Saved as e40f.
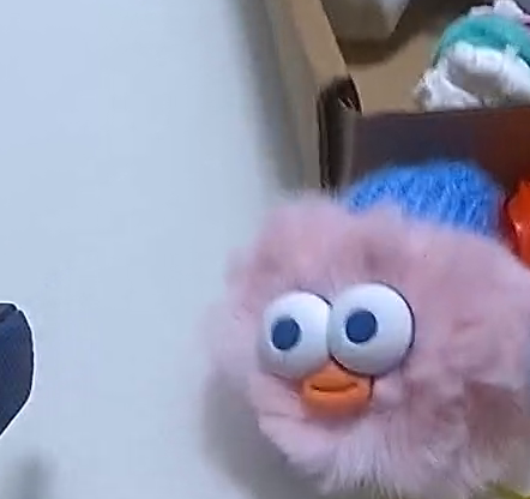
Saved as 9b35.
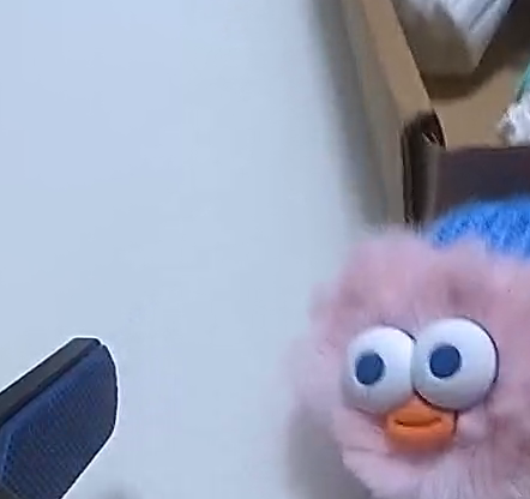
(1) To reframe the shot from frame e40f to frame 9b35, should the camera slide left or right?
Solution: left
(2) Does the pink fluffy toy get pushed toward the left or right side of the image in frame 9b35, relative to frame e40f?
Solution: right
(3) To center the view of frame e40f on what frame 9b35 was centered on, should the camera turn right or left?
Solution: left
